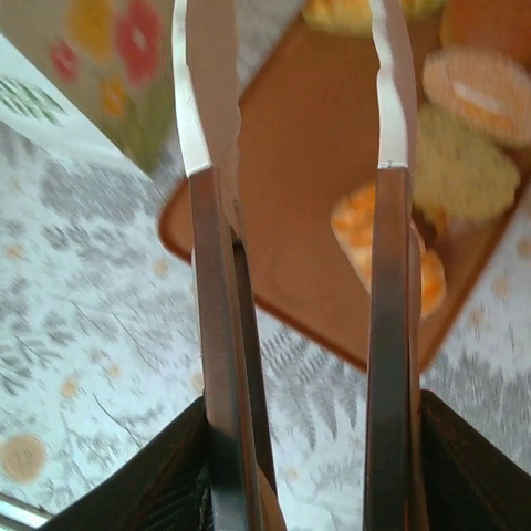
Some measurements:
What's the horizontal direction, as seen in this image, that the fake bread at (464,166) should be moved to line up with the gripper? Left
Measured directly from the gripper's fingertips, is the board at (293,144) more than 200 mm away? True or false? True
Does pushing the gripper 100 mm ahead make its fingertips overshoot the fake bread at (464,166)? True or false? False
